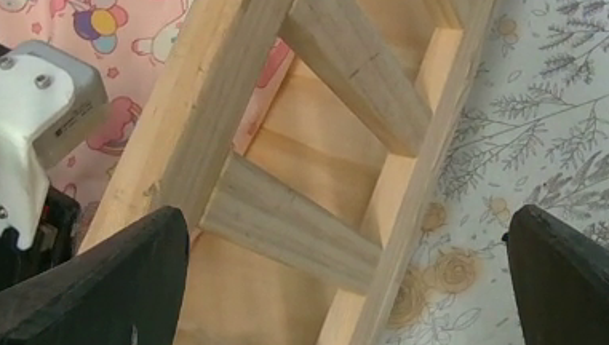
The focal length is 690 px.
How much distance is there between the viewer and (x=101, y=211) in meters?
0.191

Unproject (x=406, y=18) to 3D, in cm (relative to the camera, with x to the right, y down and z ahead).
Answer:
(6.0, -9.0, 39.7)

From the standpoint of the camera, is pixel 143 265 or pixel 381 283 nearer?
pixel 143 265

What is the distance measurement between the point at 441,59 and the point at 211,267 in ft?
0.574

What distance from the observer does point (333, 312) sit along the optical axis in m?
0.342

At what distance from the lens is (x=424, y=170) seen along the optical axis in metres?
0.364

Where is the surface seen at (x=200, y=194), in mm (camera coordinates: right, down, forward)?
(-30, 6, 205)

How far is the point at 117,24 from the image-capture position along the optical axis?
15.07 inches

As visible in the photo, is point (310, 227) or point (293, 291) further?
point (293, 291)

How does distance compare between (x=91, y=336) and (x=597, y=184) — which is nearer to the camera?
(x=91, y=336)

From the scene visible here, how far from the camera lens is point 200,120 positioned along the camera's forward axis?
0.638 feet

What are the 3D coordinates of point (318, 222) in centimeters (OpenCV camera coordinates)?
(0.6, 2.0, 27.8)

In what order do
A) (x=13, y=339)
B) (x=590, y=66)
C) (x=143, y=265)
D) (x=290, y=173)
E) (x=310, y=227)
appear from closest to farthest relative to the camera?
1. (x=13, y=339)
2. (x=143, y=265)
3. (x=310, y=227)
4. (x=290, y=173)
5. (x=590, y=66)

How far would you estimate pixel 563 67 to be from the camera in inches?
17.95

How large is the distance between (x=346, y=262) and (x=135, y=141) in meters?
0.145

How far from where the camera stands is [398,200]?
1.158 feet

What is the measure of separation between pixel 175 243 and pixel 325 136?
26.3 centimetres

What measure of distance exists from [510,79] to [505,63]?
0.013 meters

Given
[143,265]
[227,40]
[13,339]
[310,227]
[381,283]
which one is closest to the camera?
[13,339]

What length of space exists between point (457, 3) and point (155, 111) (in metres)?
0.198

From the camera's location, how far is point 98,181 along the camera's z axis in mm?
365

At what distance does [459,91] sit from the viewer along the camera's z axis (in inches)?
15.00

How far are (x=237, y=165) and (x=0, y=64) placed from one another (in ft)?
0.373
